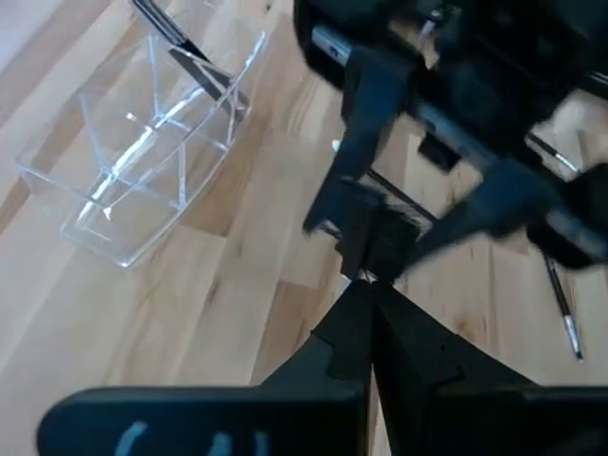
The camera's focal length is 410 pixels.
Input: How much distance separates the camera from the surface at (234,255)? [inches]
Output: Maybe 12.0in.
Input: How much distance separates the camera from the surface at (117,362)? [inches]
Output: Maybe 10.0in.
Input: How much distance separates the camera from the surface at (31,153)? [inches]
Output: Maybe 12.1in.
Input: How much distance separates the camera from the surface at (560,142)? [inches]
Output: Maybe 18.4in.
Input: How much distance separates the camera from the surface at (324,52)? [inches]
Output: Maybe 8.1in.
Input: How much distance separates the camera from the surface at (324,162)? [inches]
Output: Maybe 14.4in.
